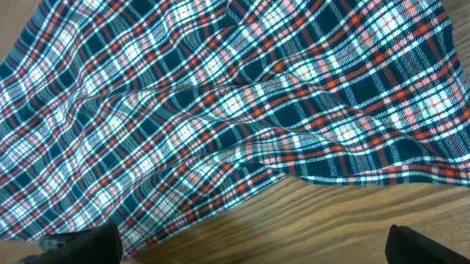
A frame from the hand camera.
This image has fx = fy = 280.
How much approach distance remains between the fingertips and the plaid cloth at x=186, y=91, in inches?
approximately 8.7 in
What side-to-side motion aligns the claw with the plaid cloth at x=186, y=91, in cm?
left 8.2 cm
